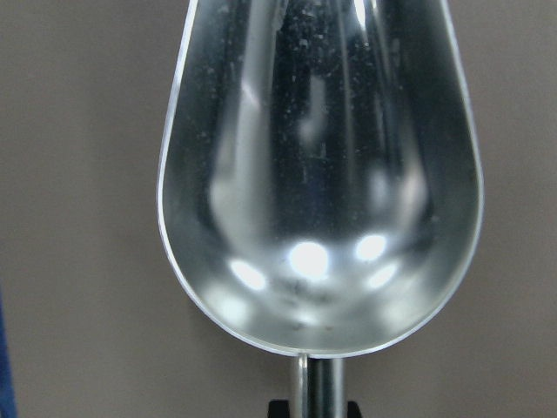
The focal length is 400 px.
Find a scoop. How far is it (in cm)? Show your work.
Location: (319, 193)
Opposite edges: (158, 209), (481, 209)
Apparent size = 481 − 158 = 323 px
Real size ≈ 12.7 cm
Depth = focal length × real size / apparent size = 400 × 12.7 / 323 = 15.7 cm
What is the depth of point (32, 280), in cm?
17.1
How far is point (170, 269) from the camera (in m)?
0.17
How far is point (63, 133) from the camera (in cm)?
16.3
